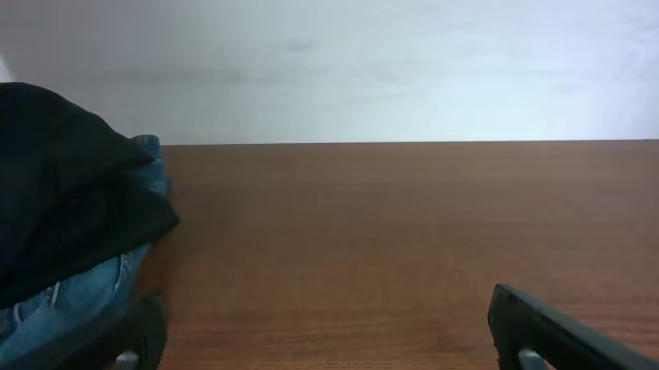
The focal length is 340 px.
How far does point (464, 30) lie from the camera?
1.751 ft

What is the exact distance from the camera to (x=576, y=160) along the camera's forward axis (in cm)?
55.7

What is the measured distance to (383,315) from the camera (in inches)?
11.58

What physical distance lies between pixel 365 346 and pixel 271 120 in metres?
0.442

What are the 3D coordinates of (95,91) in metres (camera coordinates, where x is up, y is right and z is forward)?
(0.164, -0.413, 0.579)

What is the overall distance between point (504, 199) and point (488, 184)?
0.042 m

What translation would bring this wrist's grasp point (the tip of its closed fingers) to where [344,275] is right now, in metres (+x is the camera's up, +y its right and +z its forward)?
(-0.057, 0.014, 0.239)

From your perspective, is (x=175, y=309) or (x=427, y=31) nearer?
(x=175, y=309)

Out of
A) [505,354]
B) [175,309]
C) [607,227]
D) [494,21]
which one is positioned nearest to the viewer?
[505,354]

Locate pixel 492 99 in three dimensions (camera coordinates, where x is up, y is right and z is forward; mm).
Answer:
(154, 286, 590)

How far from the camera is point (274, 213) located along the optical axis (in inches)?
16.86

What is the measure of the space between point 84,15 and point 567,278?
74.3cm

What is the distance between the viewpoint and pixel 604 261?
0.349 meters

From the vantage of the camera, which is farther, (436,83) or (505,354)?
(436,83)

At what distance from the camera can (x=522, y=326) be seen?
0.260ft

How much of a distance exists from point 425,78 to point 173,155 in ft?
1.500

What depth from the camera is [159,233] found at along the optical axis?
322 mm

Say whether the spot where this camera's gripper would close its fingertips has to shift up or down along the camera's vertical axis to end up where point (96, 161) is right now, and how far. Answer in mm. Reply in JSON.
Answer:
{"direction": "up", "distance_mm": 53}

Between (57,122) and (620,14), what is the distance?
75.8 centimetres

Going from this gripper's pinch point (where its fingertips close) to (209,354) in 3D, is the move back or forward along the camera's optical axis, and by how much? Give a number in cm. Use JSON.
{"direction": "forward", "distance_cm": 16.7}

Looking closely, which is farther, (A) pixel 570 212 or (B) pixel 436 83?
(B) pixel 436 83

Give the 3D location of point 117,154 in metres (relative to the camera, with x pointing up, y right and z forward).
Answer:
(0.027, -0.185, 0.288)

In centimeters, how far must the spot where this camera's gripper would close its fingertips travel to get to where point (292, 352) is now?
19.7

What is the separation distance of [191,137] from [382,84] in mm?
363

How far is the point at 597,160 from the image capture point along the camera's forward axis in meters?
0.557

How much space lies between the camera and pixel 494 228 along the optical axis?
0.398 meters

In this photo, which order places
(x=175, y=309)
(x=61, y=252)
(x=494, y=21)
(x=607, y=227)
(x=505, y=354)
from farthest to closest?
(x=494, y=21)
(x=607, y=227)
(x=175, y=309)
(x=61, y=252)
(x=505, y=354)
